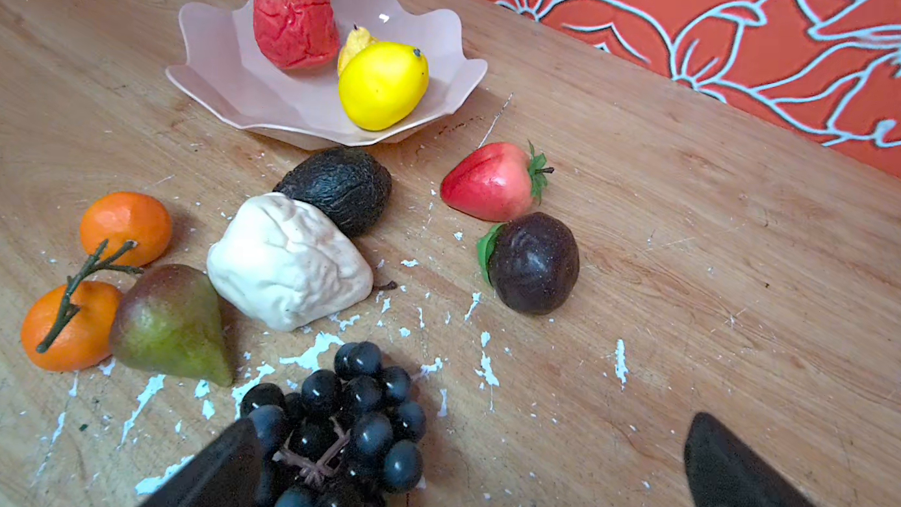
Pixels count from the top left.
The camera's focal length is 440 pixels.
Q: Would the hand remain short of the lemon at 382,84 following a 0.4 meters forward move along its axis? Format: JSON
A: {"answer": false}
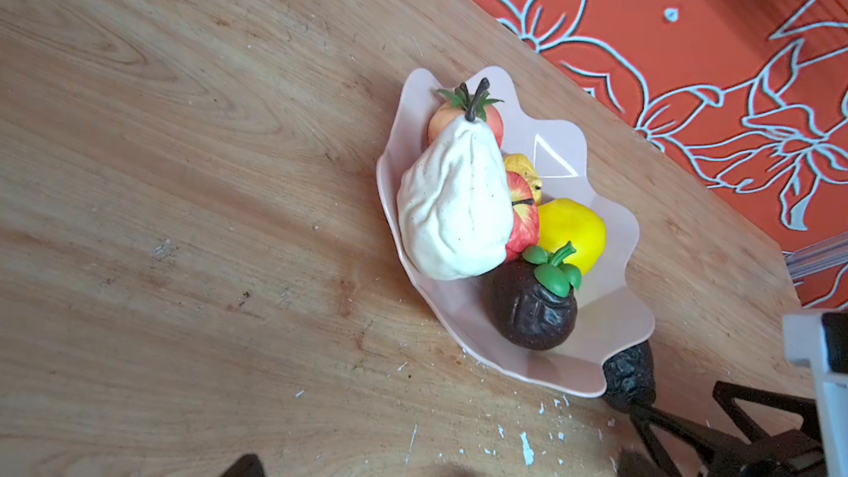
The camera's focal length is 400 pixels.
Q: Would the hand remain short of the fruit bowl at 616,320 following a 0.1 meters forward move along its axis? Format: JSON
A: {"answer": true}
